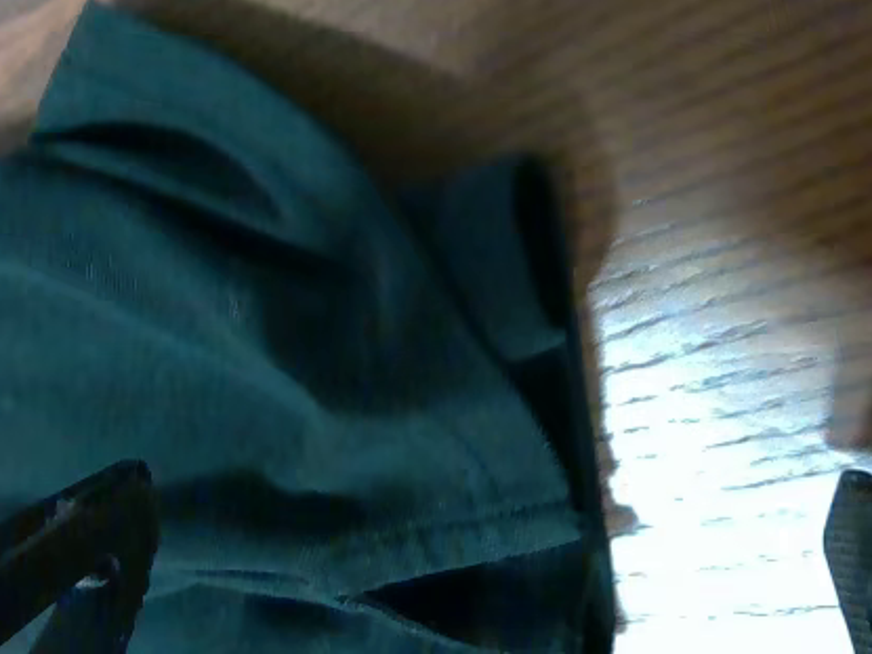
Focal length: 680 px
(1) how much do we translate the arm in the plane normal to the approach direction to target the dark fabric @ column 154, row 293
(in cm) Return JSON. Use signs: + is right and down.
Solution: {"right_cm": -7.1, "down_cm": -0.8}
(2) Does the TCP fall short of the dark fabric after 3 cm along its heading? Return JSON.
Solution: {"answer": true}
